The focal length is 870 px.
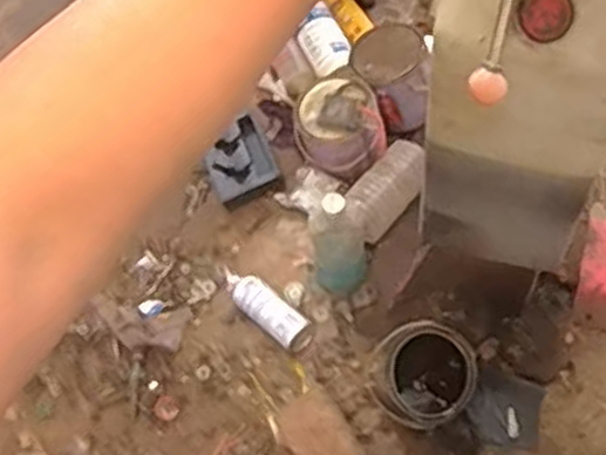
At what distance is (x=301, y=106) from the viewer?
5.547 feet

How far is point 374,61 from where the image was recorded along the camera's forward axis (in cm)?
172.0

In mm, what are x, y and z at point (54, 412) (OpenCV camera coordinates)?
(-445, 333, 1627)

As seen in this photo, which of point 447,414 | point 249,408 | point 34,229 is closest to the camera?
point 34,229

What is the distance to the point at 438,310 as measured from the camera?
62.49 inches

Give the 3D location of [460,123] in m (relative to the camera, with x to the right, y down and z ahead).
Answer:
(0.139, -0.092, 0.768)

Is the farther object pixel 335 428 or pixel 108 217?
pixel 335 428

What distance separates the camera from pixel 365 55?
1.75 meters

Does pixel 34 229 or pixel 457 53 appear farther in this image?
pixel 457 53

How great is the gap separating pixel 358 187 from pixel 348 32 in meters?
0.41

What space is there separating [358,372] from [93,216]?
1291mm

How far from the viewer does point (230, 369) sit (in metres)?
1.61

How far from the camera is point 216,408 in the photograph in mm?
1580

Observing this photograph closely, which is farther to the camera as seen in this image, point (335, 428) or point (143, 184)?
point (335, 428)

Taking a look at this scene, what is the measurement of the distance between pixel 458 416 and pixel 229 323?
45.8cm

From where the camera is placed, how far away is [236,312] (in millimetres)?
1652

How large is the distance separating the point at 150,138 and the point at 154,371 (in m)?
1.35

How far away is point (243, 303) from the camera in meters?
1.59

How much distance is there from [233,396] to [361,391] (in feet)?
0.75

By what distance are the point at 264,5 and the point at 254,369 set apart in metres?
1.31

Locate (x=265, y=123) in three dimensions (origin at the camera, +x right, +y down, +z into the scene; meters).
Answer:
(-0.077, -0.217, 1.852)

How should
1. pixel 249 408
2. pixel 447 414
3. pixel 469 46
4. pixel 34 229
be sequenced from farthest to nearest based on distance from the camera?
pixel 249 408 → pixel 447 414 → pixel 469 46 → pixel 34 229

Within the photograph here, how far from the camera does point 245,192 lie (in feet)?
5.73
